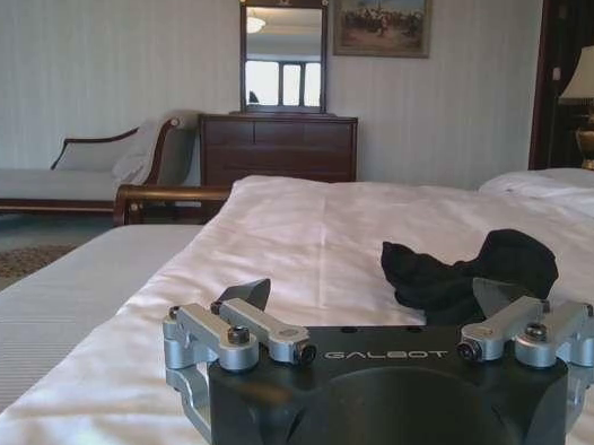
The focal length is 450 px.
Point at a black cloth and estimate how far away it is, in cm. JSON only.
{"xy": [430, 286], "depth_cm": 62.5}
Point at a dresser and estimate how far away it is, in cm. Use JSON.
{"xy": [307, 146], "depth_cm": 329.0}
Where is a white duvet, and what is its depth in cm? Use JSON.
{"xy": [305, 235], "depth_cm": 98.2}
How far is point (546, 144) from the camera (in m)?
3.741
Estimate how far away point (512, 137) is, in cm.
388.1
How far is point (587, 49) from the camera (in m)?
2.527
